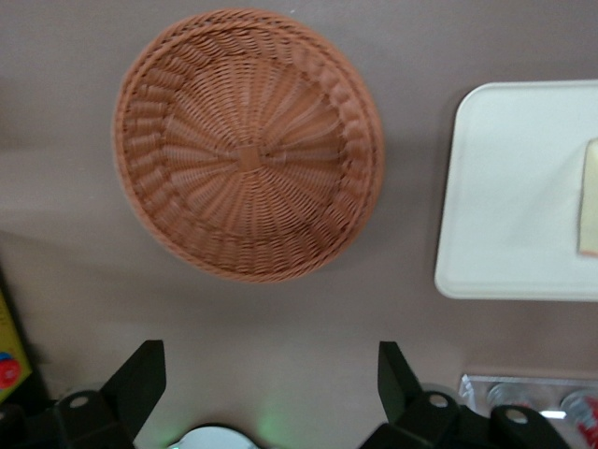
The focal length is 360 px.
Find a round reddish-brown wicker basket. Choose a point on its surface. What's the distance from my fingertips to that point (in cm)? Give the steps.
Where the fingertips would meet: at (274, 345), depth ≈ 16.3 cm
Round reddish-brown wicker basket: at (249, 144), depth ≈ 42.1 cm
Forward = object depth - fingertip depth = 42.1 - 16.3 = 25.8 cm
Right of the fingertips ≈ -4.8 cm
Down from the fingertips ≈ -15.1 cm
Straight-line distance = √(forward² + right² + down²) = √(25.8² + (-4.8)² + (-15.1)²) = 30.3 cm
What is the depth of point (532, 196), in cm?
43.1
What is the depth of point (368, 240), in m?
0.472
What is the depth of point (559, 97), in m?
0.386
